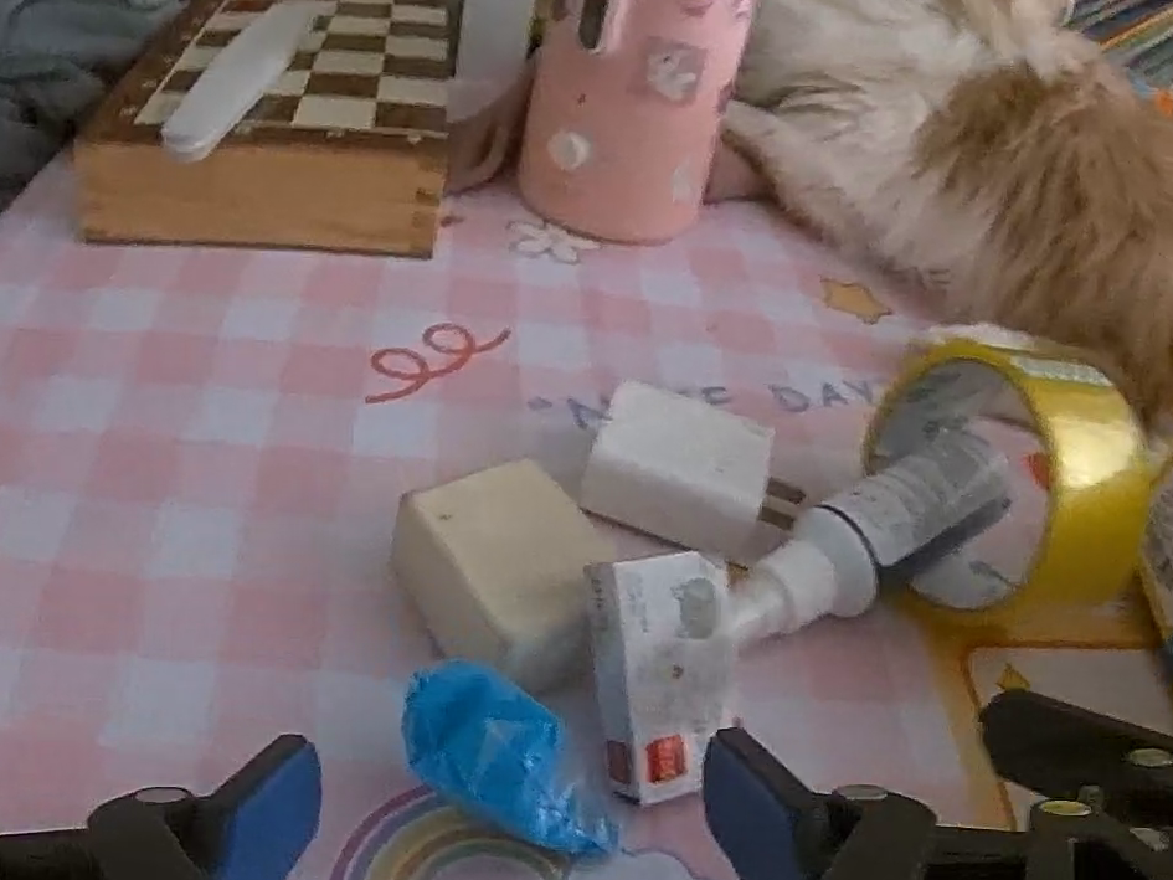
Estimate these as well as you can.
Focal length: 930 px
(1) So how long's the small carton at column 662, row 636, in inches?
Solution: around 2.1 in
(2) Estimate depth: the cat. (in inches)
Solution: around 15.5 in
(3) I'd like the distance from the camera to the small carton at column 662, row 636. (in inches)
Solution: around 7.9 in
